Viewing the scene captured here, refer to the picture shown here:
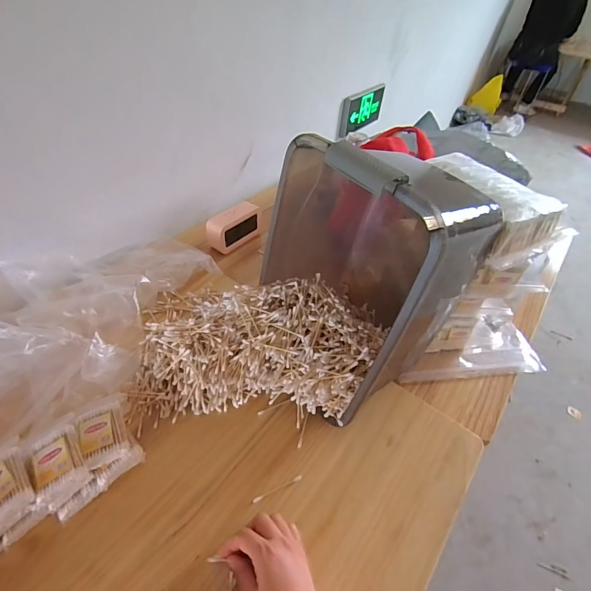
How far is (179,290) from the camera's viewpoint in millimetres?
752

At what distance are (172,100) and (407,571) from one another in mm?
927

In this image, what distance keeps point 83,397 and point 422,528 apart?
504 mm

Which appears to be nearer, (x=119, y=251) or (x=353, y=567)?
(x=353, y=567)

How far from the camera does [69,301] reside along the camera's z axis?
63.9cm

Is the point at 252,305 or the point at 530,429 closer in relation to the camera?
the point at 252,305

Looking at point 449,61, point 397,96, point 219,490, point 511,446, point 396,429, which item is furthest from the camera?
point 449,61

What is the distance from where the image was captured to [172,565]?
43.9 centimetres

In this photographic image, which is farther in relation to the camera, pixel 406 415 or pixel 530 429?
pixel 530 429

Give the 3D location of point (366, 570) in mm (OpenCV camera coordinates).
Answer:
(86, 331, 446)

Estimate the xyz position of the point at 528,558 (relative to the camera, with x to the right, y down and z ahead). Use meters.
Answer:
(0.573, 0.648, 0.911)

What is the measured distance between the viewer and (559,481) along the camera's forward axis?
106.0cm

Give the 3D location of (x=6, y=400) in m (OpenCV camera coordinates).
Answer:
(-0.428, 0.155, 0.549)

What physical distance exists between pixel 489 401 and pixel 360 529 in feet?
1.040

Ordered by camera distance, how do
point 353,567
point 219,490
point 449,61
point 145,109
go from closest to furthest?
1. point 353,567
2. point 219,490
3. point 145,109
4. point 449,61

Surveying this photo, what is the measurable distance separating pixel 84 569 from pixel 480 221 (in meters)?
0.630

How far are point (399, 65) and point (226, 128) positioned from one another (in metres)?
1.202

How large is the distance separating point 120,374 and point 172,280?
0.201 metres

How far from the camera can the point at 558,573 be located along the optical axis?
89.8cm

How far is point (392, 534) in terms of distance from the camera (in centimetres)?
47.5

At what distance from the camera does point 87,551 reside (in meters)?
0.443

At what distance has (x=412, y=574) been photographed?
1.464ft

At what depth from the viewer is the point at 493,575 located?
86.9cm
